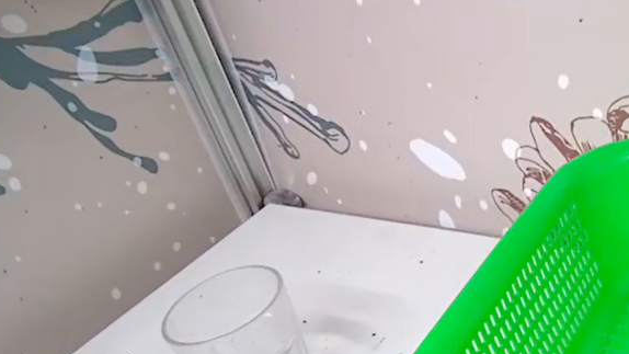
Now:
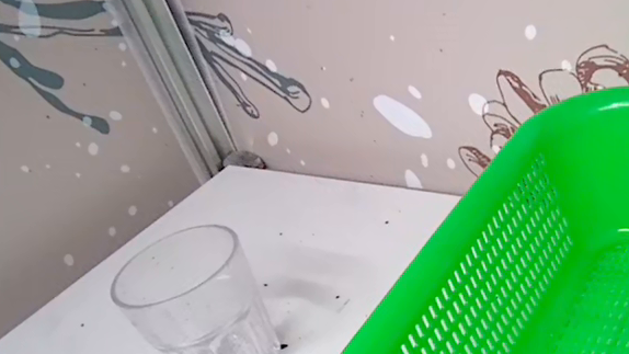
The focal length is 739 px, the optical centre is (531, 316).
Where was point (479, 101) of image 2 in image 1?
[512, 146]
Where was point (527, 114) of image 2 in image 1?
[560, 160]
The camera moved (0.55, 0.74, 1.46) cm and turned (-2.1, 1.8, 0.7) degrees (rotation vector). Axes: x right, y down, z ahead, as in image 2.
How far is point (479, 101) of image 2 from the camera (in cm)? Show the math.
Same point in image 1: (512, 146)
Lens distortion: small, but non-square pixels can throw off triangulation
Depth by eye: about 64.3 cm
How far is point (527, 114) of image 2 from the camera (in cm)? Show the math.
Same point in image 1: (560, 160)
Lens distortion: small, but non-square pixels can throw off triangulation
Depth by eye: about 62.6 cm
